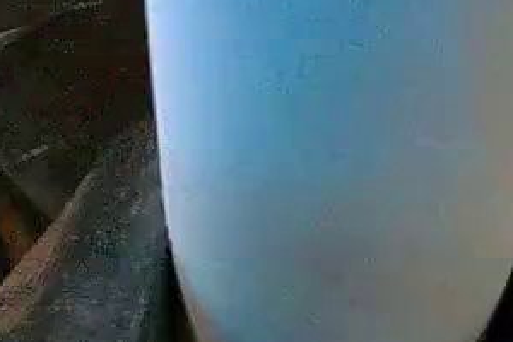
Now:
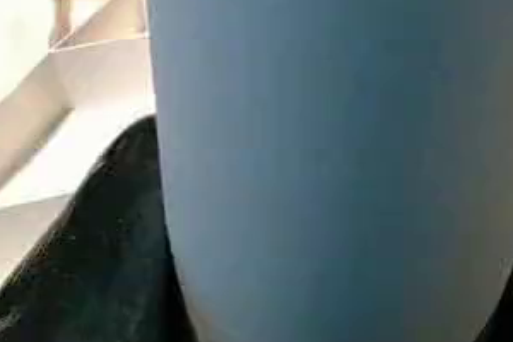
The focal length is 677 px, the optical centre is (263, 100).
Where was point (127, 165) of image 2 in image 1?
on the gripper
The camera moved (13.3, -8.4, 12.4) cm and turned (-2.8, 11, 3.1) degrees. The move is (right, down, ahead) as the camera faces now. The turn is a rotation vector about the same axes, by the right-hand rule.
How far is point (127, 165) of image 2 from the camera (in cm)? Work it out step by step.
In image 1: it moves with the camera, so can't triangulate
Depth ≈ 7.7 cm
